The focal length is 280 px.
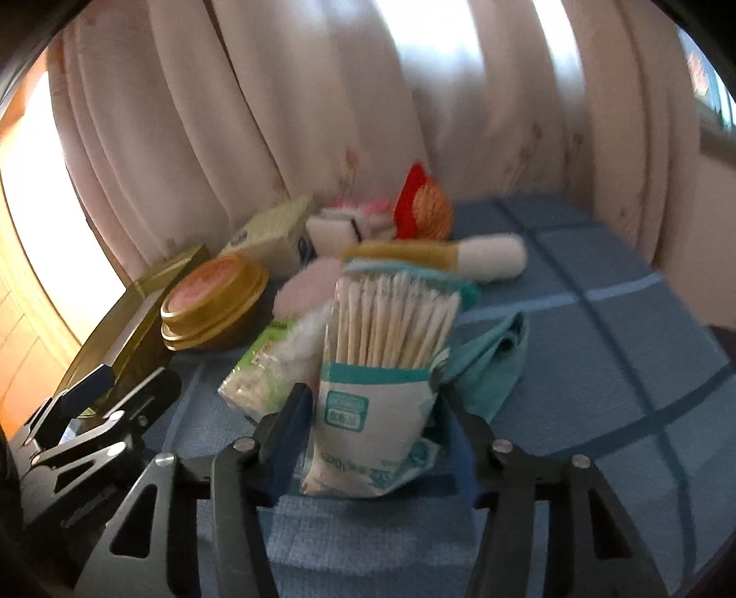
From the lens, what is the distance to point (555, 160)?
267 mm

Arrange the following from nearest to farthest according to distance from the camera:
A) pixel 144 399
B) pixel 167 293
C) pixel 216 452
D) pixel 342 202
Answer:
pixel 144 399, pixel 216 452, pixel 167 293, pixel 342 202

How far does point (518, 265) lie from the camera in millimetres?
183

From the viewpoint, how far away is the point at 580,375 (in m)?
0.125

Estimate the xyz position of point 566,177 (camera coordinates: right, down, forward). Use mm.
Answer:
(263, -189, 283)

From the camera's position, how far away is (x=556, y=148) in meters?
0.254

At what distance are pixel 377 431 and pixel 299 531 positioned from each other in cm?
6.9

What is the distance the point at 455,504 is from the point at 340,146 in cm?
34.7

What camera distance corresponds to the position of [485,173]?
30.5 centimetres

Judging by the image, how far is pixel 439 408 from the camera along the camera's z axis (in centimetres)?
10.7

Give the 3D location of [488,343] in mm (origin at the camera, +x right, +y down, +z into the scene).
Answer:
(53, 12, 121)

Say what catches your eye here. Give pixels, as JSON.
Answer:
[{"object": "teal cloth", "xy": [492, 359]}]

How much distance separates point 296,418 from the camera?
97mm

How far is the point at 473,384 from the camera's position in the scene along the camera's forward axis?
0.391 ft

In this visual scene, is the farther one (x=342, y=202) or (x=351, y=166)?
(x=342, y=202)

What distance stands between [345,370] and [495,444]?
60 millimetres

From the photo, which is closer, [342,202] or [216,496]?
[216,496]

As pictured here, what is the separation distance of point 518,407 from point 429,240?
0.144 meters
